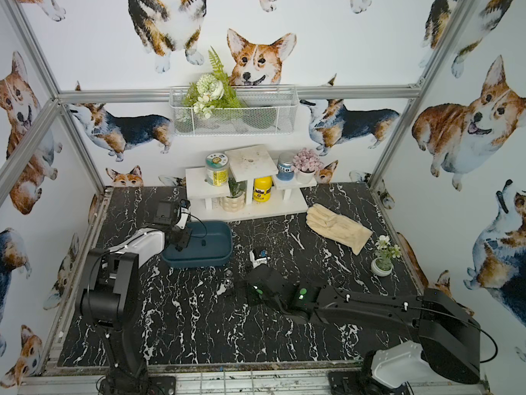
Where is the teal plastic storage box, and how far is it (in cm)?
(210, 244), 105.4 cm
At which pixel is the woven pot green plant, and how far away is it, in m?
(235, 202), 1.081 m
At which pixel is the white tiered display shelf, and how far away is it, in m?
(254, 187), 1.099 m
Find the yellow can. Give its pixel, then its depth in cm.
(263, 185), 109.5 cm
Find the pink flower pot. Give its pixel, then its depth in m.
(305, 164), 0.946 m
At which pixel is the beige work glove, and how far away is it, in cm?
(346, 232), 108.4 cm
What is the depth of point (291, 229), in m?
1.095
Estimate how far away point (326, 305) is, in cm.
56.2
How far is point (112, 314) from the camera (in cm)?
50.3
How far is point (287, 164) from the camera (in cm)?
98.4
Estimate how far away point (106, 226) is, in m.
1.114
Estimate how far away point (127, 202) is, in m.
1.192
